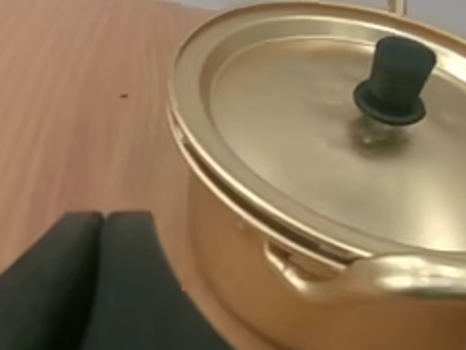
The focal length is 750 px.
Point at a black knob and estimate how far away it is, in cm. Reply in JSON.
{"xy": [396, 83], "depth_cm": 27.3}
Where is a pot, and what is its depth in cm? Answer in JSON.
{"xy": [373, 192], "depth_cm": 24.7}
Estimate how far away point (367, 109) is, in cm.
27.6
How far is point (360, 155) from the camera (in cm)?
26.2
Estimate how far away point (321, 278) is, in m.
0.229
